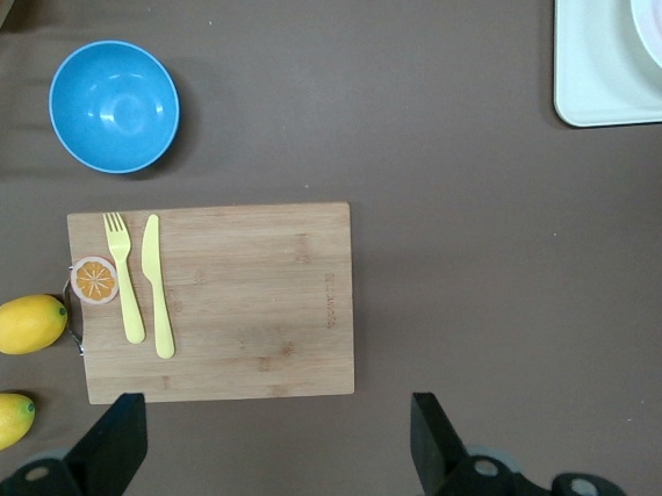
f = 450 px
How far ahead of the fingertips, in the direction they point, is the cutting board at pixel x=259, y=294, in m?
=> 0.370 m
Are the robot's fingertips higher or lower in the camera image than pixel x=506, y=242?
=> lower
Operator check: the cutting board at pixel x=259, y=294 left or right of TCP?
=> left
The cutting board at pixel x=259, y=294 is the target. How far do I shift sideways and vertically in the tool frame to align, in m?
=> left by 0.048 m and down by 0.044 m
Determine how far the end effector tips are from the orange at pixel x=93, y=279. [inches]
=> 17.2 in
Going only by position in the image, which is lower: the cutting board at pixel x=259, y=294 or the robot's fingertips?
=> the robot's fingertips
